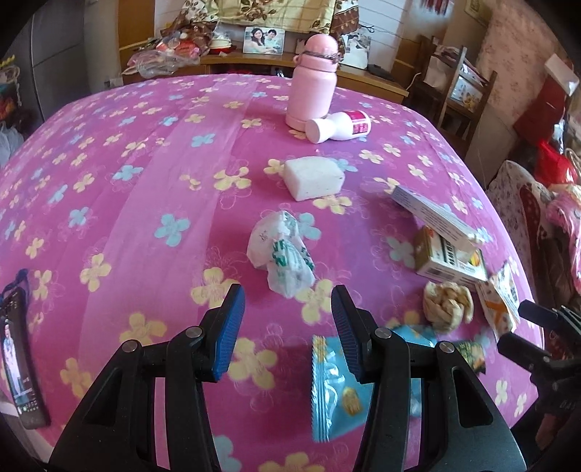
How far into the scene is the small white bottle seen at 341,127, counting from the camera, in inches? The distance between the lens and the small white bottle seen at 341,127 is 12.1 in.
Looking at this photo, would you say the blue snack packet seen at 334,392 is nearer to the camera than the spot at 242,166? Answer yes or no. Yes.
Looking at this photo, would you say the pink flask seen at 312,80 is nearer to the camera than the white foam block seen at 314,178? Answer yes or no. No.
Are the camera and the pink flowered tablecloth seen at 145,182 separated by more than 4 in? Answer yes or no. Yes.
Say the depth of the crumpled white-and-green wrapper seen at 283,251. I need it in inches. In camera coordinates, the crumpled white-and-green wrapper seen at 283,251 has a depth of 6.4 in.
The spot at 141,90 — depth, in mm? From the viewpoint of this photo, the spot at 141,90 is 446 mm away.
